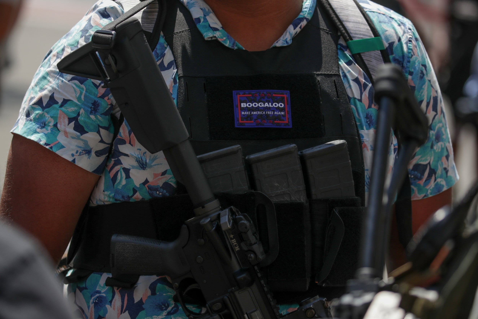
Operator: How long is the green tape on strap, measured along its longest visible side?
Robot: 4.7 cm
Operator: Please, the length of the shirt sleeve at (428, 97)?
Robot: 25.3 cm
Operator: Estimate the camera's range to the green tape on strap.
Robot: 101.7 cm
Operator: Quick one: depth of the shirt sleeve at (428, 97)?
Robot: 103.6 cm
